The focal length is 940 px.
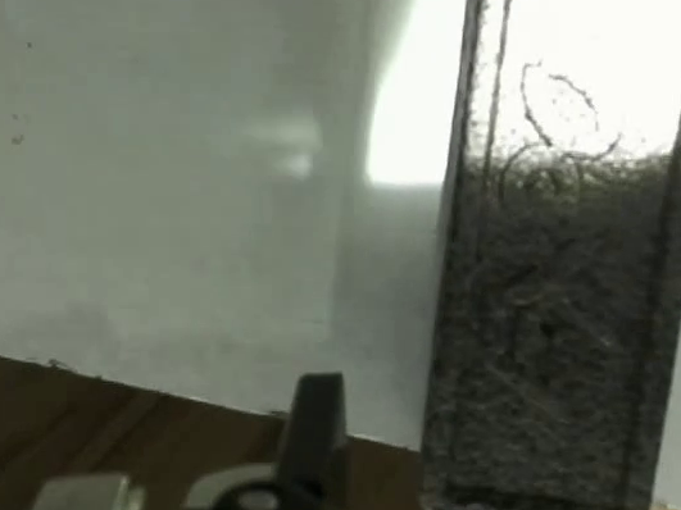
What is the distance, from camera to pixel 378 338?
0.741ft

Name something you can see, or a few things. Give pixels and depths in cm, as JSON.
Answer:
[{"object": "white desk", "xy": [64, 169], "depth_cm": 24.2}, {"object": "dark block", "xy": [564, 258], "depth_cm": 20.0}]

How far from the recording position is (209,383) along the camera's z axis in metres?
0.235

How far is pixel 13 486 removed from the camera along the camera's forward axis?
472 mm

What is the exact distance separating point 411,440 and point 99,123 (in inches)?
4.27

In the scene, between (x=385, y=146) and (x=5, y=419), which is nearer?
(x=385, y=146)

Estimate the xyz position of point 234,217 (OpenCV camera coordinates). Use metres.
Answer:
(-0.025, -0.009, 0.233)

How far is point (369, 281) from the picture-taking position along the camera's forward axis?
0.741 ft

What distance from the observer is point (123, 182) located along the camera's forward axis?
239mm

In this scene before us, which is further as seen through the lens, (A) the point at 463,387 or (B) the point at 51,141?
(B) the point at 51,141

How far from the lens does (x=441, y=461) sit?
20.6cm

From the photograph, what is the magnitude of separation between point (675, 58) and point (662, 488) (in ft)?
0.317

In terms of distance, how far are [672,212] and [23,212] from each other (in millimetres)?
157

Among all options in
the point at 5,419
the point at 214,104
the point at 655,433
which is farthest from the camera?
the point at 5,419

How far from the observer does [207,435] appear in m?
0.540

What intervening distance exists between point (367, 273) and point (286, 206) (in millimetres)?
25

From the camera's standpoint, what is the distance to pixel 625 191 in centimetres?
19.6

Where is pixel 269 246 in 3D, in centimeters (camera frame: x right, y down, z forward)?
(-1.7, -0.2, 23.1)
